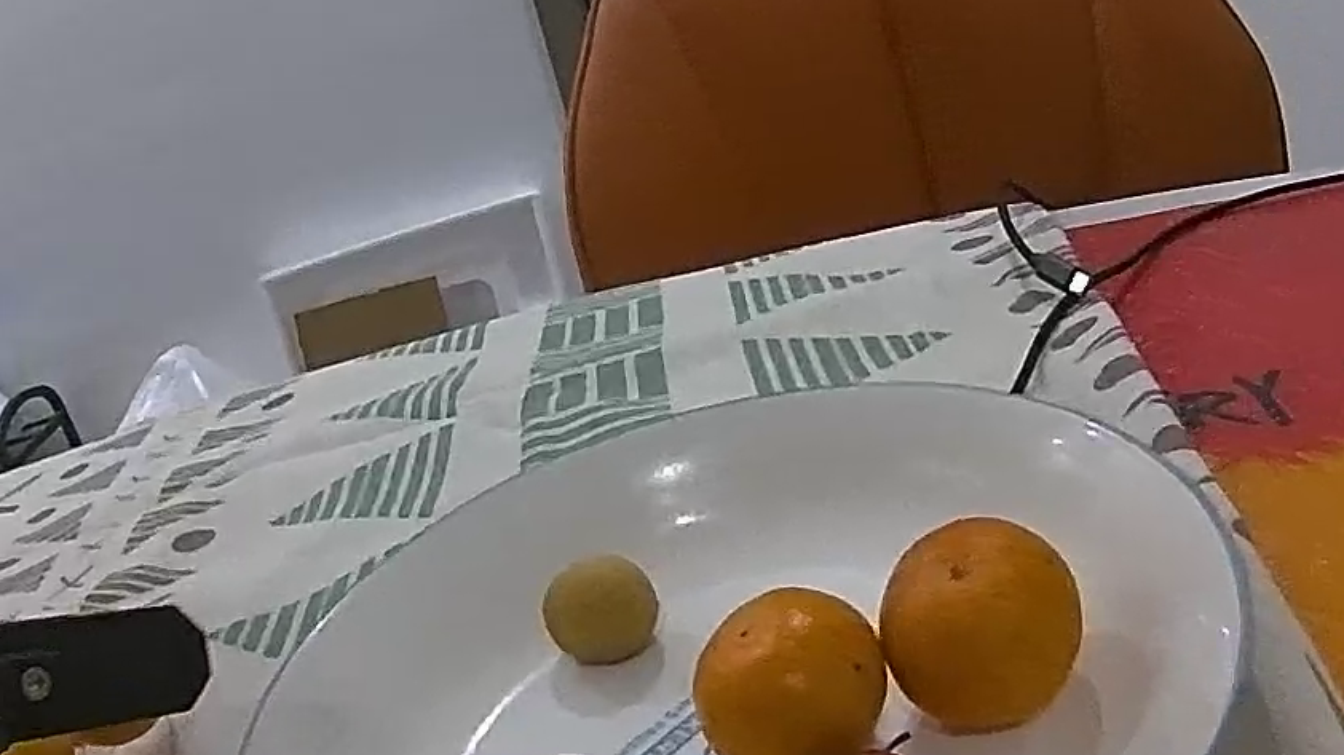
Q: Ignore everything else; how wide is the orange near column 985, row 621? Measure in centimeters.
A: I'd say 4.0 centimeters.
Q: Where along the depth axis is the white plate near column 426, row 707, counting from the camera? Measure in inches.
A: About 10.7 inches from the camera.
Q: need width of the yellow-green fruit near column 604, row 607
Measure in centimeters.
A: 2.8 centimeters or so.
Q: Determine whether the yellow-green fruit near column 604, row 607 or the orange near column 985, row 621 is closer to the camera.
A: That would be the orange.
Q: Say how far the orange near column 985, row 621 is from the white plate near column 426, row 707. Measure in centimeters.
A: Just about 13.3 centimeters.
